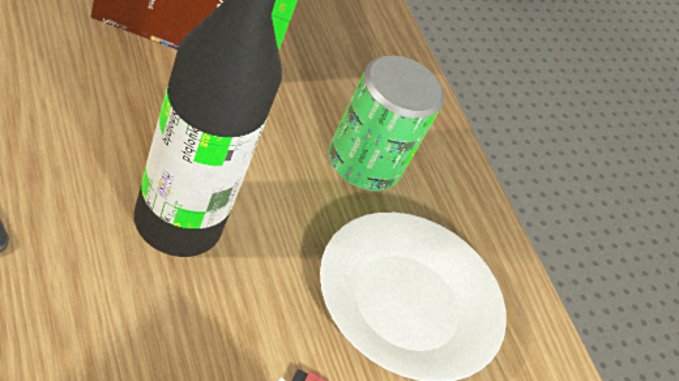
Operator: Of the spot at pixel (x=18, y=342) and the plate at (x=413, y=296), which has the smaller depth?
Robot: the spot at pixel (x=18, y=342)
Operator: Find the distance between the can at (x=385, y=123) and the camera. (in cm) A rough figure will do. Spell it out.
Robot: eighty-four centimetres
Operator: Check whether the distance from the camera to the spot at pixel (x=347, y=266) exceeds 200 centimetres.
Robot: no
